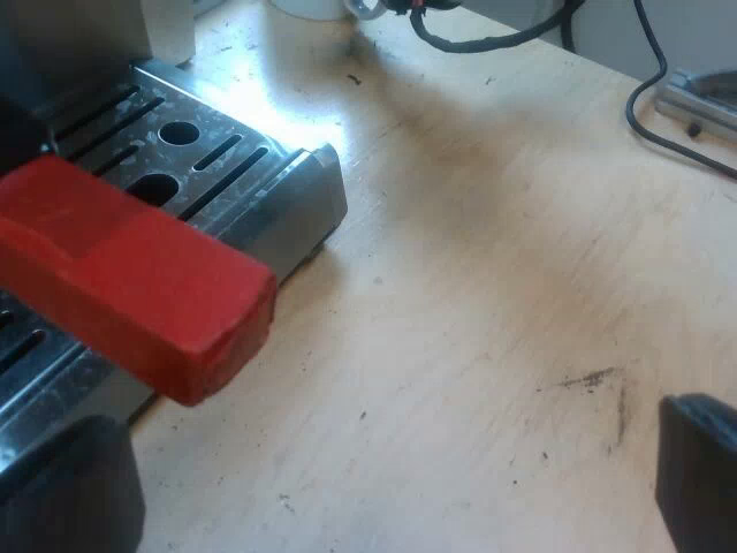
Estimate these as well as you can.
nearer the camera? the point at (447, 324) or the point at (395, 33)
the point at (447, 324)
The point at (618, 44) to the point at (326, 499), how far?
1.142 meters
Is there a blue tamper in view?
nope
